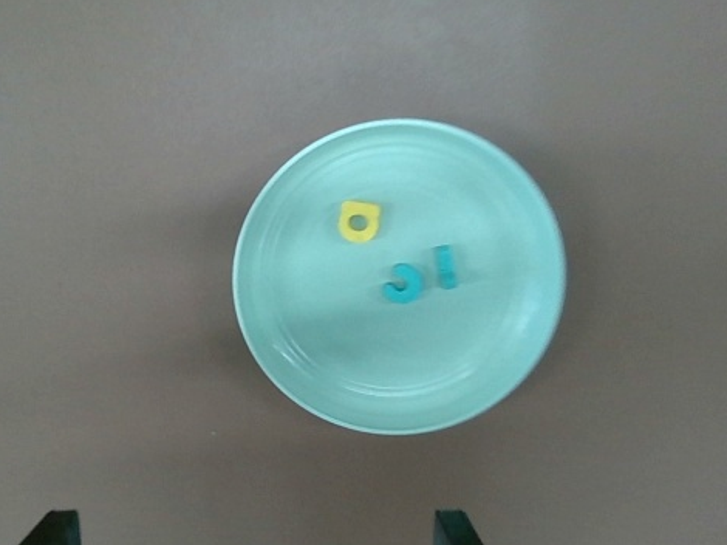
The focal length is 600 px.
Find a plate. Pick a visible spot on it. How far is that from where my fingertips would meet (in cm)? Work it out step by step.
Where the fingertips would meet: pixel (259, 523), depth ≈ 16.4 cm
Plate: pixel (401, 274), depth ≈ 37.3 cm
Ahead = object depth − fingertip depth = 37.3 − 16.4 = 20.9 cm
Right of the fingertips ≈ 7.5 cm
Down from the fingertips ≈ -7.6 cm
Distance = √(ahead² + right² + down²) = √(20.9² + 7.5² + (-7.6)²) = 23.5 cm
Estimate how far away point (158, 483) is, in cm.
44.4
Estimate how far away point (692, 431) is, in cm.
39.7
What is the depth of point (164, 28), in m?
0.35
